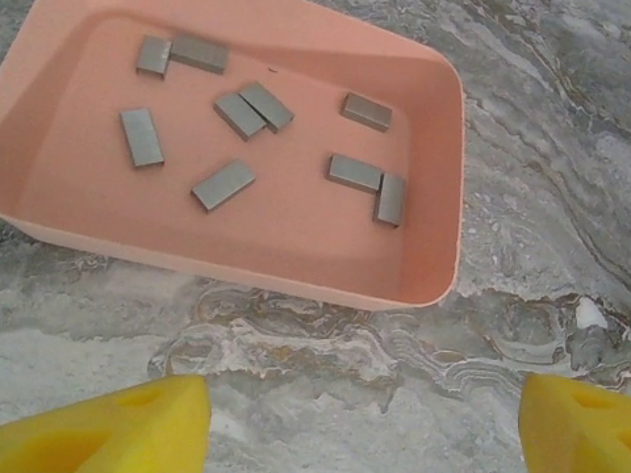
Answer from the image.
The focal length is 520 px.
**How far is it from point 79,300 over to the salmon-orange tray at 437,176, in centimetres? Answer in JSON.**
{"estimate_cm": 16.2}

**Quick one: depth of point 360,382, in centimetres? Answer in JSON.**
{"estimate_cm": 23.0}

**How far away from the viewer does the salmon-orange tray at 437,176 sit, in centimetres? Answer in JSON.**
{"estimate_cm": 24.2}

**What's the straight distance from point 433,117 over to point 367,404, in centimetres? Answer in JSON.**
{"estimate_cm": 14.3}

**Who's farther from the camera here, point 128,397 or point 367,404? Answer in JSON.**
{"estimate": "point 367,404"}

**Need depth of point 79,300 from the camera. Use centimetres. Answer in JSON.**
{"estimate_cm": 20.9}

